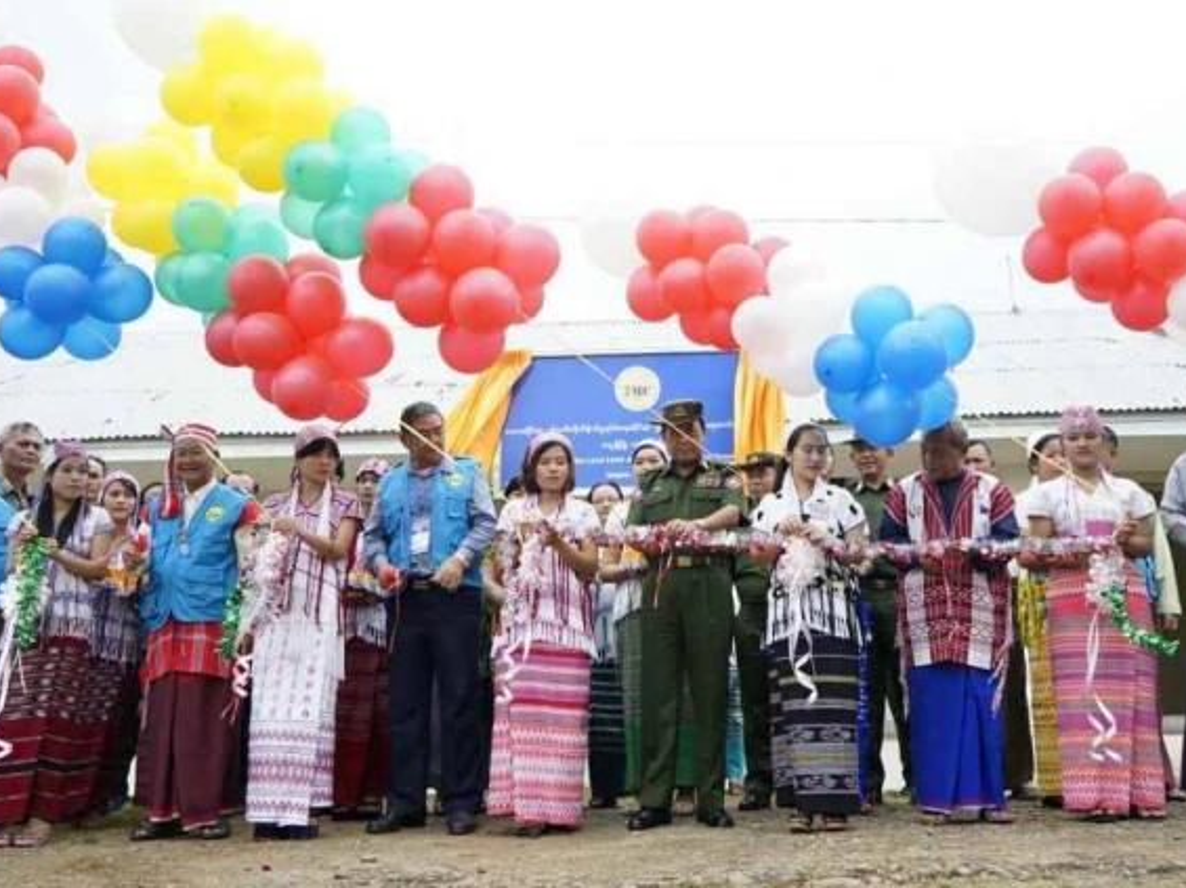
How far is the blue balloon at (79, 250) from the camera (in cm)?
620.3
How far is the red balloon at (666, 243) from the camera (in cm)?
638.7
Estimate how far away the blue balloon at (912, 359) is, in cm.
538.7
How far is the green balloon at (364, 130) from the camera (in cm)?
603.5
